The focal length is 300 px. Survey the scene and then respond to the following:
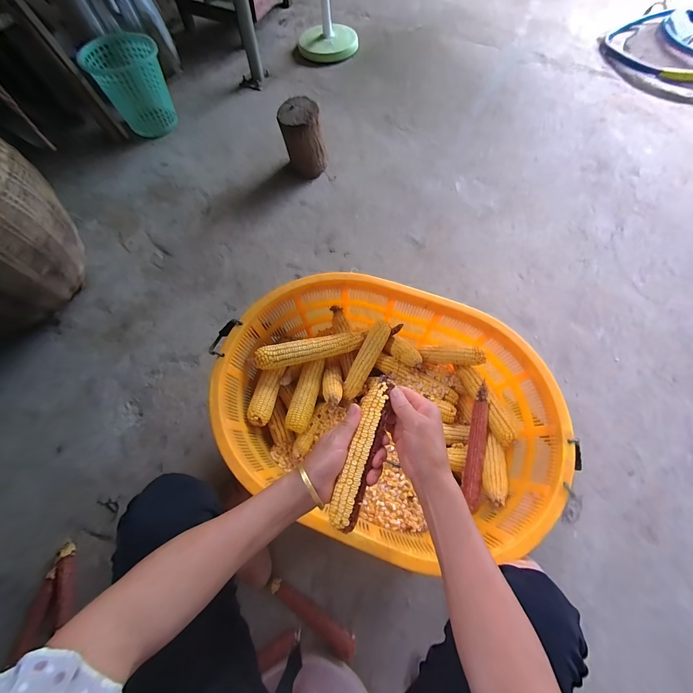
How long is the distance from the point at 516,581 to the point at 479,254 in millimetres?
983

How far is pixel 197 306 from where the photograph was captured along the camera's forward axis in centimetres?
96.8

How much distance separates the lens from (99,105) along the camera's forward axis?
1.193 meters

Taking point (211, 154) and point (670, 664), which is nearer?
point (670, 664)

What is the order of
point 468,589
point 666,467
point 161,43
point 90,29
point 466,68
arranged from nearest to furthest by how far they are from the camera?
point 468,589 → point 666,467 → point 90,29 → point 161,43 → point 466,68

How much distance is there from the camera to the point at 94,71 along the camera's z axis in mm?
1163

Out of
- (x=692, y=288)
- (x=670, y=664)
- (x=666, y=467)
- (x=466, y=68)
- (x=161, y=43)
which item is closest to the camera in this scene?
(x=670, y=664)

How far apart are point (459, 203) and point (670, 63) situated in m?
1.644

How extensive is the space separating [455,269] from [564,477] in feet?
2.425

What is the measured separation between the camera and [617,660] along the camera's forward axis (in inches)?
26.02

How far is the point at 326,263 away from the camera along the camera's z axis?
1.048m

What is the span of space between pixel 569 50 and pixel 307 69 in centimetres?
147.8

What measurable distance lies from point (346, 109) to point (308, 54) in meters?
0.552

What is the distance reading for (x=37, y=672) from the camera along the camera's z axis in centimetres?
19.3

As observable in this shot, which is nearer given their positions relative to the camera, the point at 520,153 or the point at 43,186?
the point at 43,186

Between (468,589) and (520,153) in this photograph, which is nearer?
(468,589)

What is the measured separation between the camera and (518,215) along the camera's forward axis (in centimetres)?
115.3

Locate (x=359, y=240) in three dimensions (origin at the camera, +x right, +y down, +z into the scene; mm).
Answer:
(48, -388, 1081)

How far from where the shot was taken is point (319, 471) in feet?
1.131

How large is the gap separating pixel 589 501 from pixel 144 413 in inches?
48.79

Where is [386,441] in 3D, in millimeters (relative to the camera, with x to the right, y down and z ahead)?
(51, 122, 379)

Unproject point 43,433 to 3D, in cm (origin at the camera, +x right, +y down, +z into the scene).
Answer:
(-86.7, 24.8, 84.6)

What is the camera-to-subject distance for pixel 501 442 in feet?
1.990
